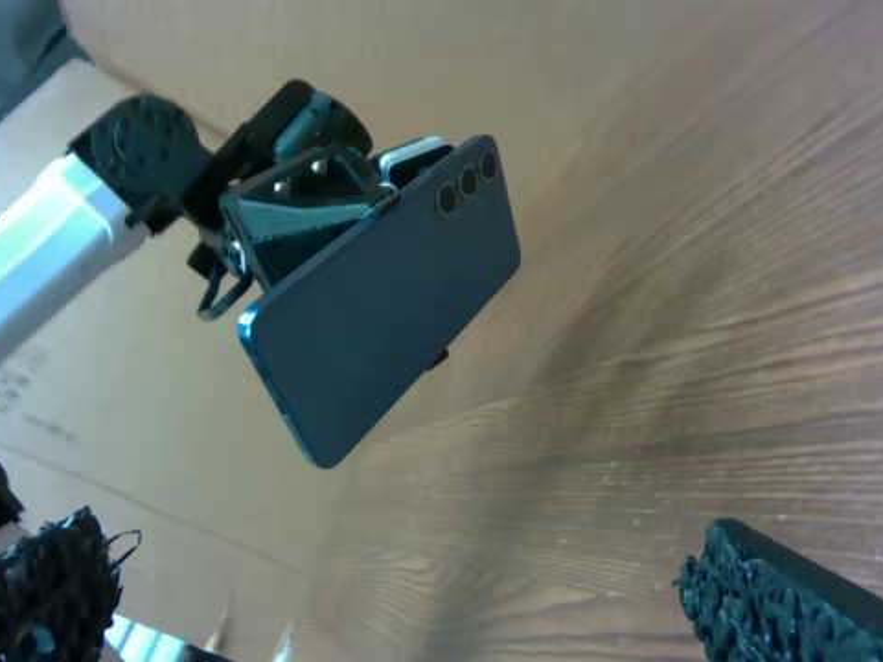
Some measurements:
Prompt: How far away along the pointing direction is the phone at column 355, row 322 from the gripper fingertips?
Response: ~13.7 centimetres

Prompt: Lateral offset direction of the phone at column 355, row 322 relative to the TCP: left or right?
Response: left

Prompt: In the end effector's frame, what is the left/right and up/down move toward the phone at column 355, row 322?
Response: left 2.3 centimetres and down 2.2 centimetres

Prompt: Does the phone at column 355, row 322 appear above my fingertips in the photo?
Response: yes

